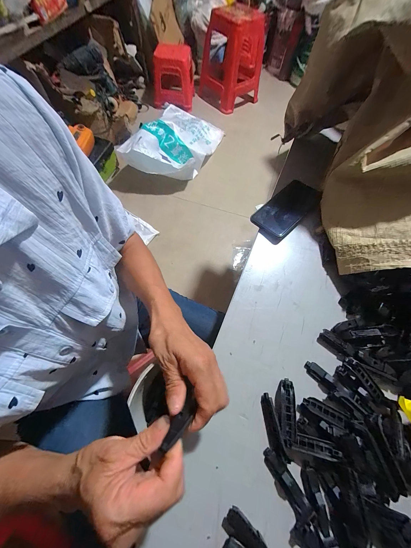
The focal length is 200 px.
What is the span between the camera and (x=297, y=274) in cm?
37.5

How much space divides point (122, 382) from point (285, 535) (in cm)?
32.6

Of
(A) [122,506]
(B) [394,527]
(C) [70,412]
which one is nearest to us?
(A) [122,506]

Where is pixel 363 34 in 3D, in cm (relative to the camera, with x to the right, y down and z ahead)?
(24.9, -37.9, 31.7)

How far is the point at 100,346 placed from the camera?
0.30 metres

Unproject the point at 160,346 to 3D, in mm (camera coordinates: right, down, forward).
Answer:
(-51, 81, 224)

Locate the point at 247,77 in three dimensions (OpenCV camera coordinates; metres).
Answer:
(0.334, -1.563, 1.599)

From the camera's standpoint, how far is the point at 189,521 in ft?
0.76

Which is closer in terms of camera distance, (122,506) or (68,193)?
(122,506)

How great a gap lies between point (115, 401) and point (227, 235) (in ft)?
2.86

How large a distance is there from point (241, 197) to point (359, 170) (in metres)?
1.08

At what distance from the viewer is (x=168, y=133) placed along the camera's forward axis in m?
1.10

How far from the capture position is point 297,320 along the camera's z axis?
338 millimetres

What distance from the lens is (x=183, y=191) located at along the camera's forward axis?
118.6 cm

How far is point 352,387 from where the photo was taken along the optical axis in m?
0.29

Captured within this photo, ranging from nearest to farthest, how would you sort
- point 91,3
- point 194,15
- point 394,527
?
point 394,527
point 91,3
point 194,15

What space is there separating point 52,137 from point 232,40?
1.95m

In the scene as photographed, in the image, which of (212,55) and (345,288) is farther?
(212,55)

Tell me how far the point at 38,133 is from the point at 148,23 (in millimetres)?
2116

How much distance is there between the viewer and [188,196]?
1184mm

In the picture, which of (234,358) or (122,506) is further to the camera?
(234,358)

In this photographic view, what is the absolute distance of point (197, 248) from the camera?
105.1 centimetres

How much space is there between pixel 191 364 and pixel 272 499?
204 millimetres
